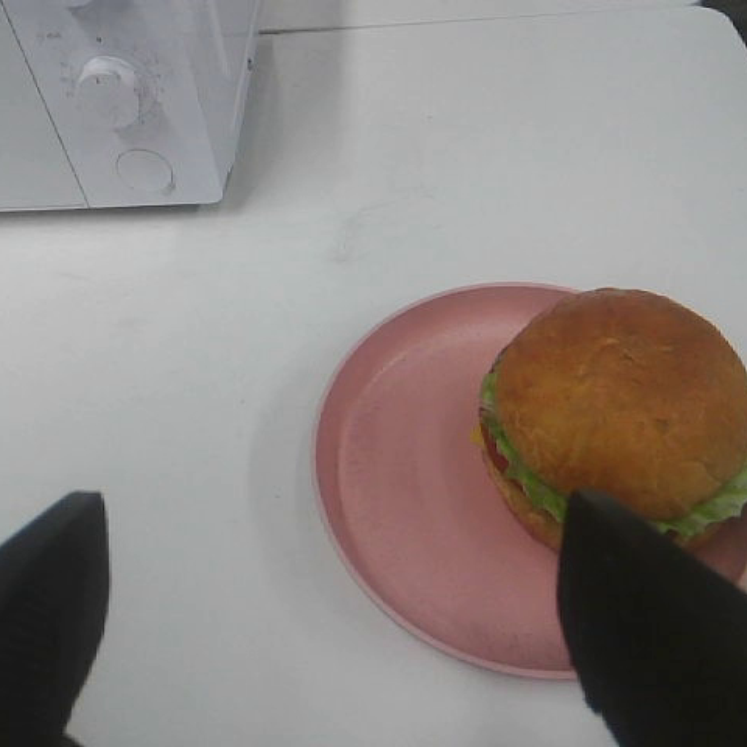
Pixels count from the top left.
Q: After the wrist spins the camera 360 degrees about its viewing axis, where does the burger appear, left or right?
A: right
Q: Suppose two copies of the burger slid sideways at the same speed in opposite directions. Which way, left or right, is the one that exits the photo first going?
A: right
